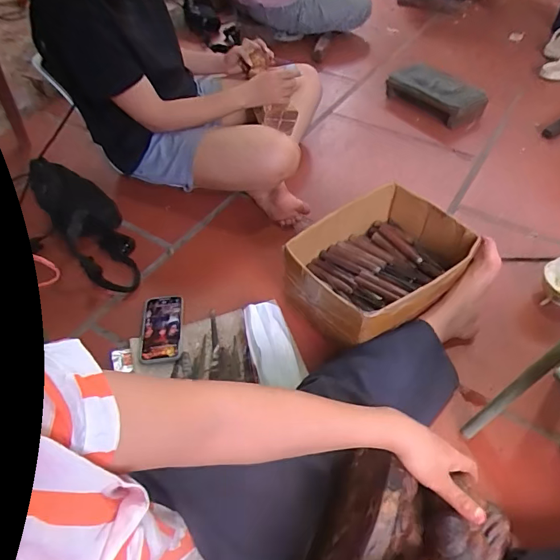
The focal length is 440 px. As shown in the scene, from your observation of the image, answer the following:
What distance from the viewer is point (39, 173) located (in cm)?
99.5

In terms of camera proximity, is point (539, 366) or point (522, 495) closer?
point (539, 366)

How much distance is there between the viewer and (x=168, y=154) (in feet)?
3.277

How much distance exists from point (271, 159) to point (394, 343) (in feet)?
1.485

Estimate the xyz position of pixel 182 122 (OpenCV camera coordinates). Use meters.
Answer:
(-0.224, -0.363, 1.015)

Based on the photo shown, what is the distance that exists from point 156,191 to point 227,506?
816 millimetres

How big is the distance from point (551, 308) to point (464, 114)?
2.248 ft

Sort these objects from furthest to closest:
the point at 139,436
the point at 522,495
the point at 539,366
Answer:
the point at 522,495 → the point at 539,366 → the point at 139,436

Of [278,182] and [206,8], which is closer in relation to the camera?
[278,182]

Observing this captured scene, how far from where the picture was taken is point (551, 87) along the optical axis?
1495 millimetres

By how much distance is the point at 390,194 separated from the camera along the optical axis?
0.918m

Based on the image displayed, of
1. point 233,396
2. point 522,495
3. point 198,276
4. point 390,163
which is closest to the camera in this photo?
point 233,396

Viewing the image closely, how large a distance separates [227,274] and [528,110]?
44.73 inches

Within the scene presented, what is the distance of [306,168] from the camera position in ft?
3.983

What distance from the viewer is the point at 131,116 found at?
978mm

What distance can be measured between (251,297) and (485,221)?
612 mm

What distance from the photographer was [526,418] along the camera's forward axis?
74.5cm

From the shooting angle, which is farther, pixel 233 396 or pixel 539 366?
pixel 539 366

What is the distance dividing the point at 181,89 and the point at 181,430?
92.2cm

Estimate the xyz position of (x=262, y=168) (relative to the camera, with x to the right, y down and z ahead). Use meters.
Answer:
(-0.037, -0.242, 0.950)

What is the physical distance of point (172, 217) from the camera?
3.597 feet

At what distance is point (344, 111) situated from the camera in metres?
1.373

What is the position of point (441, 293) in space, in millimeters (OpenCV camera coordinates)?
(298, 25, 812)
